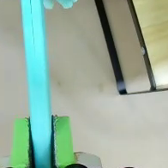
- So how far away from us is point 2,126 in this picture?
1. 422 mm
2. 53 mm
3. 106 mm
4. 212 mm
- 1
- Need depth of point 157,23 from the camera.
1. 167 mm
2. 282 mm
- 2
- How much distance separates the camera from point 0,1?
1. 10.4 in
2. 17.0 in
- 2
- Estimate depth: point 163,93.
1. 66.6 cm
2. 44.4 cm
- 2
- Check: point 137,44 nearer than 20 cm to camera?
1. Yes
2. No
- 2
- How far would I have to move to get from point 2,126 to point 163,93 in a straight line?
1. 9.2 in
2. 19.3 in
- 1
